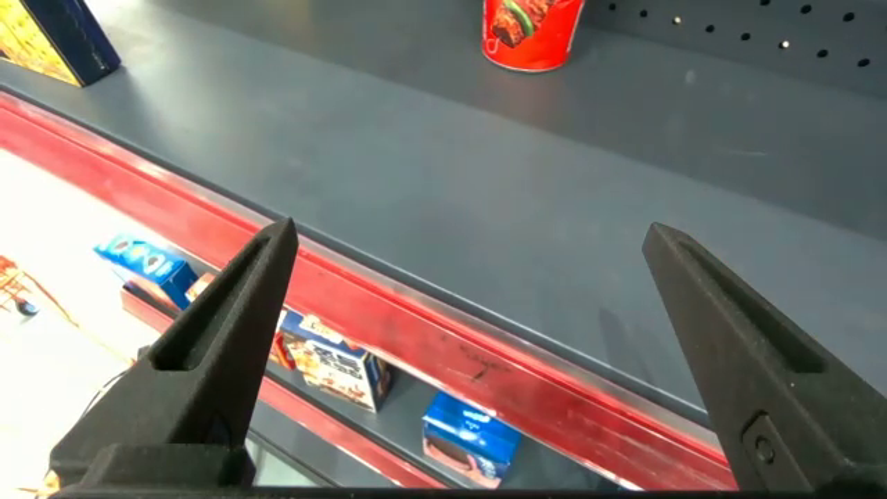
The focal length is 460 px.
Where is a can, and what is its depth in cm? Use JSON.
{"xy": [528, 25], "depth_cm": 31.3}
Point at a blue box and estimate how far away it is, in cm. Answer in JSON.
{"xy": [469, 441], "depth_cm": 42.9}
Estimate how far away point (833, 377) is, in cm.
7.7
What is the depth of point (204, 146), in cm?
27.0
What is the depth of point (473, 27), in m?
0.362
